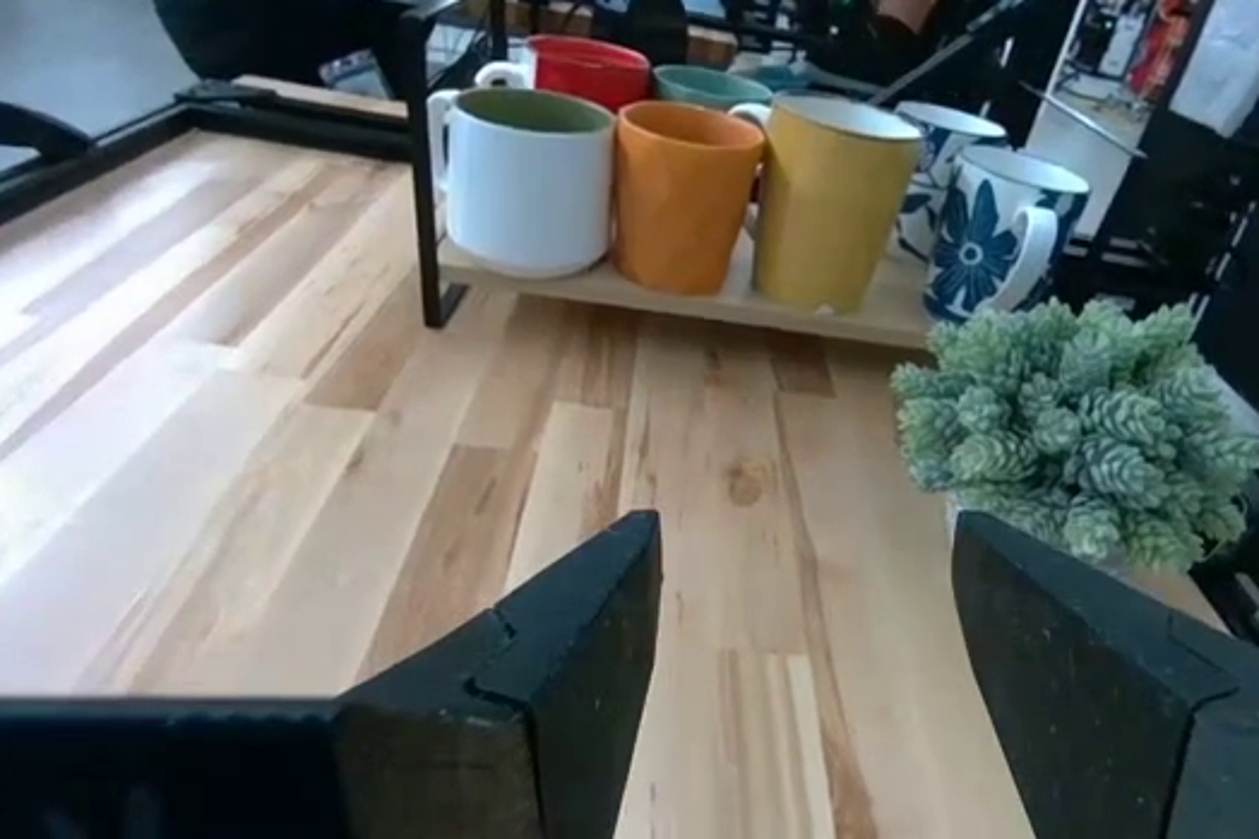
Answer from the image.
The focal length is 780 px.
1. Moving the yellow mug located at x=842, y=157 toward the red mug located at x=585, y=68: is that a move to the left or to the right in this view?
left
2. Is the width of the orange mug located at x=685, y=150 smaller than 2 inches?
no
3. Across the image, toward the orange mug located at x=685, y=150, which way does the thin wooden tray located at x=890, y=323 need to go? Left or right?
left
